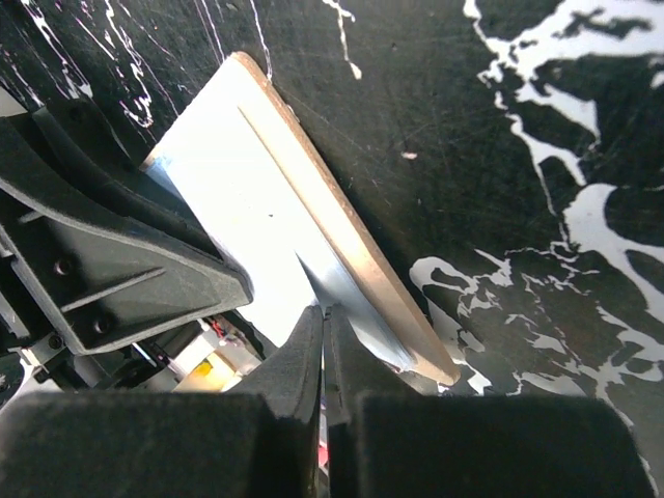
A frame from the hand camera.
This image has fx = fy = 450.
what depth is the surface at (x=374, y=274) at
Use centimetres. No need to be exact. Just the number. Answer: 12
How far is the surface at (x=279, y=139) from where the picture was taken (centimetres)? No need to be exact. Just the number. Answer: 10
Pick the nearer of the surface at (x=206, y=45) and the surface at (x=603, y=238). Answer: surface at (x=603, y=238)
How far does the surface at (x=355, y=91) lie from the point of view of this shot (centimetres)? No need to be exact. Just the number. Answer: 8
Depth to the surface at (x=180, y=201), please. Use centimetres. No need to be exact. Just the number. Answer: 20
